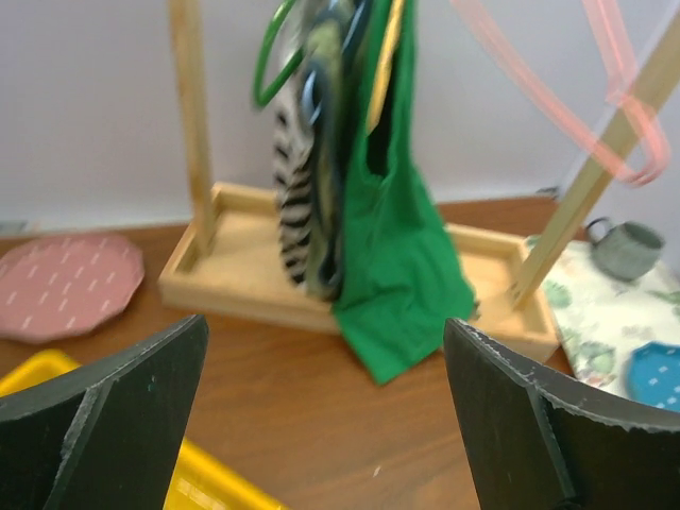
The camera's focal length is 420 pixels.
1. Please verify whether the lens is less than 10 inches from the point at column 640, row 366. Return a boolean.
False
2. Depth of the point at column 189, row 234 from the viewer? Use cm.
62.7 centimeters.
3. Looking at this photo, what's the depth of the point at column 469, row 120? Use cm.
81.8 centimeters.
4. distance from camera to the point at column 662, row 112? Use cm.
79.9 centimeters.
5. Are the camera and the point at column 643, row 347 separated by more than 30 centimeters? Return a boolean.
True
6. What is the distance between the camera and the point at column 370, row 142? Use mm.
412 millimeters.
